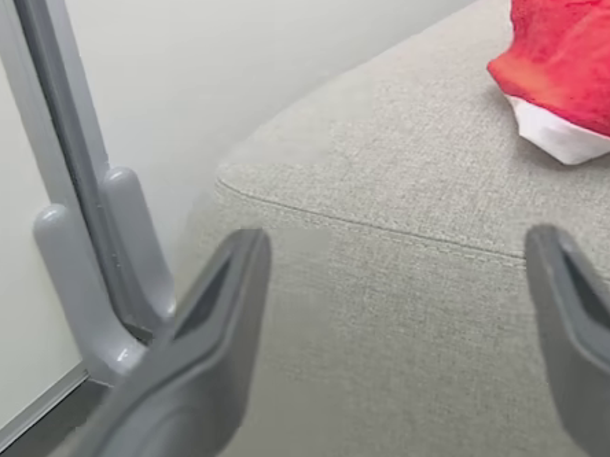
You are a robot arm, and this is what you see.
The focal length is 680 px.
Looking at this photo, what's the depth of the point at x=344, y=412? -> 380 mm.
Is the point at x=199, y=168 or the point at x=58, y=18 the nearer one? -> The point at x=58, y=18.
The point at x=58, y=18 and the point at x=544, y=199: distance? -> 475 mm.
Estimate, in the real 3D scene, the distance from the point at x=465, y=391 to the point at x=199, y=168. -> 533 mm.
